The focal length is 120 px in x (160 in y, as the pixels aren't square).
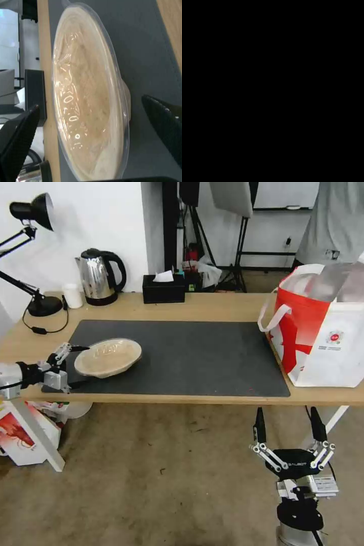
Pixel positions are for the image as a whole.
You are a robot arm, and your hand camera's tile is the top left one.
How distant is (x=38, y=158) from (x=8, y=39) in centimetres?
290.6

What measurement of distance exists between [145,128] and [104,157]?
0.06m

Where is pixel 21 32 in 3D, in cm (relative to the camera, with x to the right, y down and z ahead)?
(-186.9, -117.9, 311.5)

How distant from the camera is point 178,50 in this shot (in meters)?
0.13

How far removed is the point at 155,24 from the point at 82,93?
11.7cm

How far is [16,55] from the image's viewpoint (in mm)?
2709

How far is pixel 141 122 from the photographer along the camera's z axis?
160 millimetres

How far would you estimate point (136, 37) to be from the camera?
165mm

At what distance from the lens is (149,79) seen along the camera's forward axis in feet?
0.49

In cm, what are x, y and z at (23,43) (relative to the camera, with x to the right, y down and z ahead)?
(-180.1, -94.3, 309.9)

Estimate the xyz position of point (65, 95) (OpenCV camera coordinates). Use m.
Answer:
(-0.047, 0.006, 0.220)

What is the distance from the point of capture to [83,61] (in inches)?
7.54

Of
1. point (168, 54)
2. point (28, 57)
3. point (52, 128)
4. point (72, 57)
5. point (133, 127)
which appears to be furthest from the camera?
point (28, 57)

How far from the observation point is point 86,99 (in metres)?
0.19

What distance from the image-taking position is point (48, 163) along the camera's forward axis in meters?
0.54

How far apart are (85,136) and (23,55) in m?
3.45

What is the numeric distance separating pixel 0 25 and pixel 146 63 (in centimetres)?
342.0

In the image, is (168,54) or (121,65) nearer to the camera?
(168,54)

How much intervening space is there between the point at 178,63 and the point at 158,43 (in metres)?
0.03

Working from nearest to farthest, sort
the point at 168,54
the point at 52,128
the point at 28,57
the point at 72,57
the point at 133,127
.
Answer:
the point at 168,54
the point at 133,127
the point at 72,57
the point at 52,128
the point at 28,57

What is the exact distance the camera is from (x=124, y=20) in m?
0.18

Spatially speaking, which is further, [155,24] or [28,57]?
[28,57]

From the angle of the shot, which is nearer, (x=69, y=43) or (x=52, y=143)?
(x=69, y=43)
